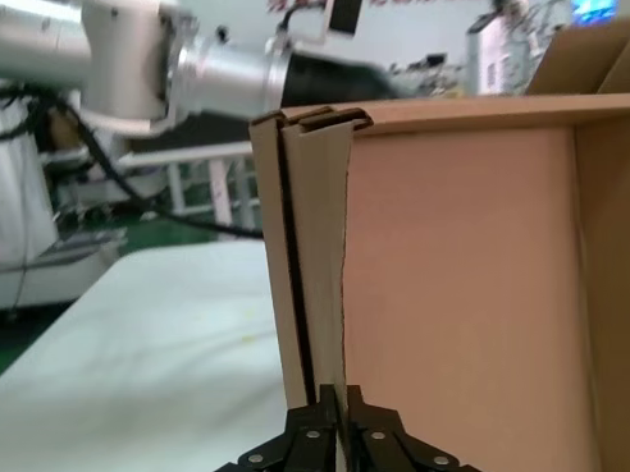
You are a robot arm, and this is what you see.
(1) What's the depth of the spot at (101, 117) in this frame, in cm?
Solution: 41.1cm
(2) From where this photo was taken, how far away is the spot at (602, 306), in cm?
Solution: 28.1cm
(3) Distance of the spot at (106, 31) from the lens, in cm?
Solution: 38.3cm
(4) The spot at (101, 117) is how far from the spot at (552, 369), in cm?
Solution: 37.7cm
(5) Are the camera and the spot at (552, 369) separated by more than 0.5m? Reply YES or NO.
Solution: NO
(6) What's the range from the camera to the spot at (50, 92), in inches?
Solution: 16.9in
